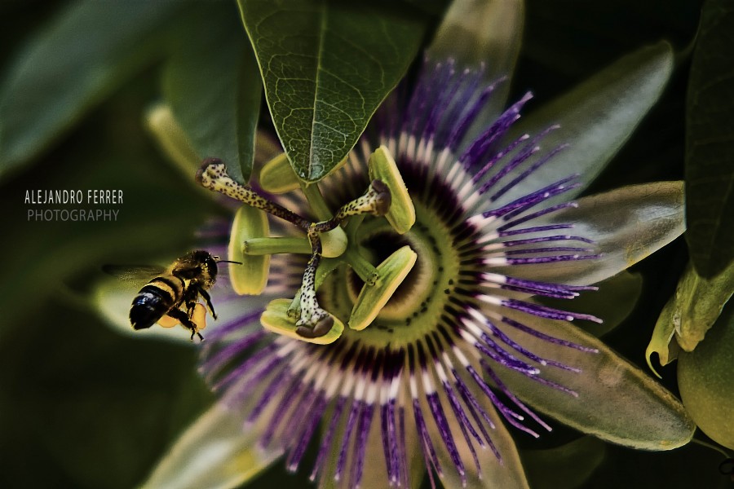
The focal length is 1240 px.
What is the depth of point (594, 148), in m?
0.143
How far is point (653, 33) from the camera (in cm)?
14.8
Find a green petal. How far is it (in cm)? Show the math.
Location: (599, 391)
Opposite edges: (506, 331), (688, 440)
Size in the image = sqrt((688 - 506)^2 + (440 - 331)^2) = 212 px
Real size ≈ 2.3 cm
Distance from the camera = focal length * real size / size in the image = 1240 * 2.3 / 212 = 13.5 cm
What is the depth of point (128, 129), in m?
0.167
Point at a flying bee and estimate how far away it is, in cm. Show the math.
Location: (172, 289)
Opposite edges: (133, 301), (240, 263)
Size in the image = sqrt((240 - 133)^2 + (301 - 263)^2) = 114 px
Real size ≈ 1.3 cm
Distance from the camera = focal length * real size / size in the image = 1240 * 1.3 / 114 = 14.1 cm
